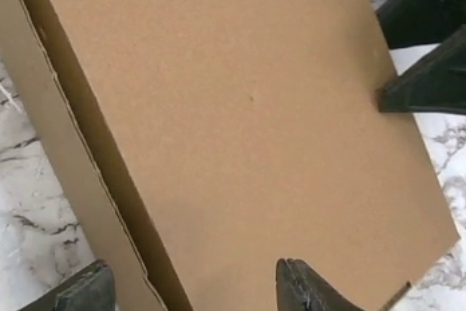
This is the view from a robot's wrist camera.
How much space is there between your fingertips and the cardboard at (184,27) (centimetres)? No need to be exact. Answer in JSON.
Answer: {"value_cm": 11}
